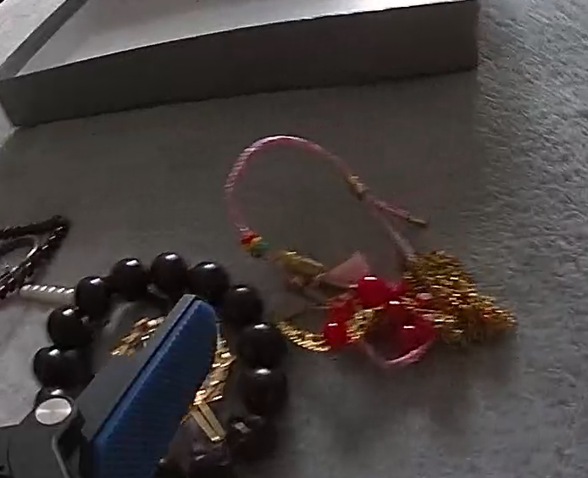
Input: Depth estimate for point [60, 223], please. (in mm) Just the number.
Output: 224
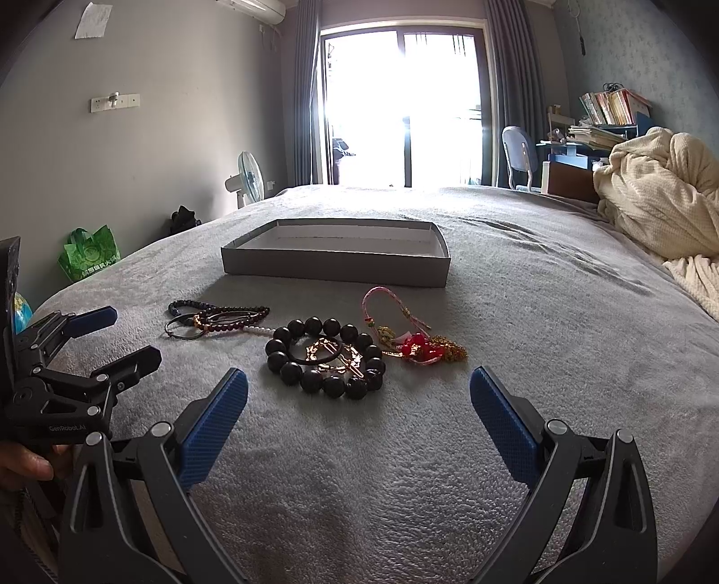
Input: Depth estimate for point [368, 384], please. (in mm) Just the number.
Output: 170
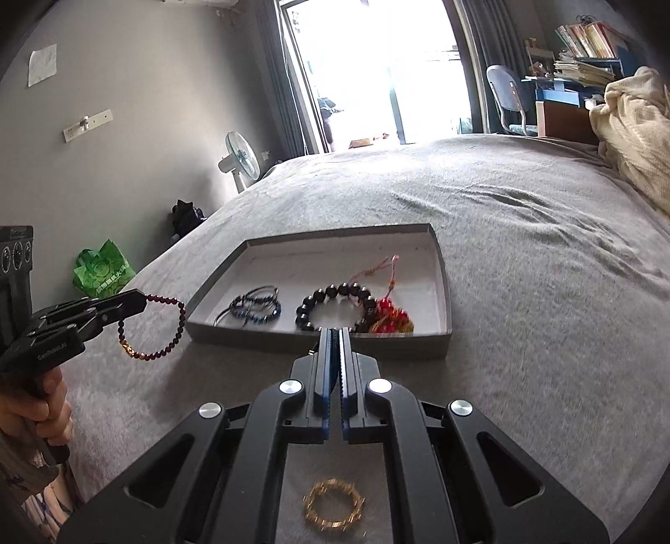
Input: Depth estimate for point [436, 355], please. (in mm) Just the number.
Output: 198
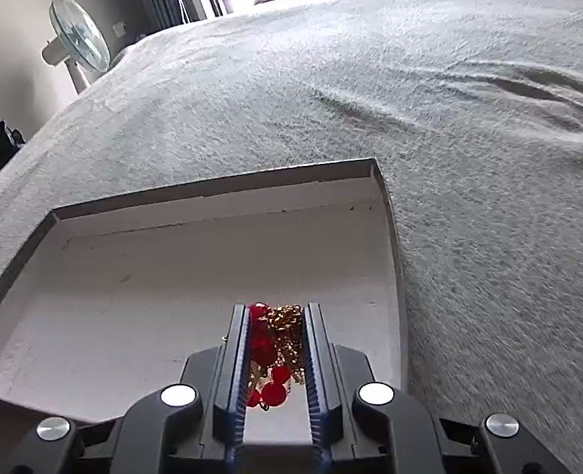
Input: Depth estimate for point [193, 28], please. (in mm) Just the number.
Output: 871
